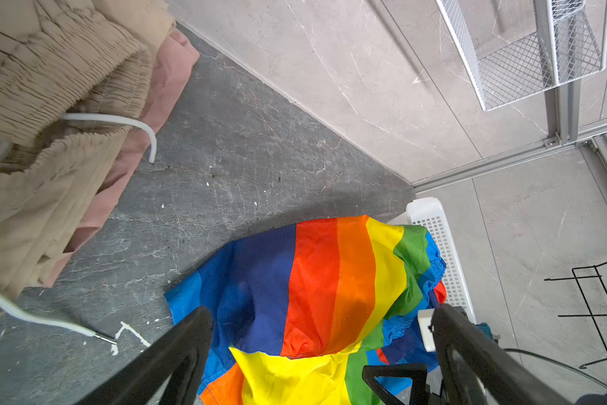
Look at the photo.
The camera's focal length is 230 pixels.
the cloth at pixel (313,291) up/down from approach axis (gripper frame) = 12cm down
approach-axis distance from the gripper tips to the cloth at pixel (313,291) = 12cm
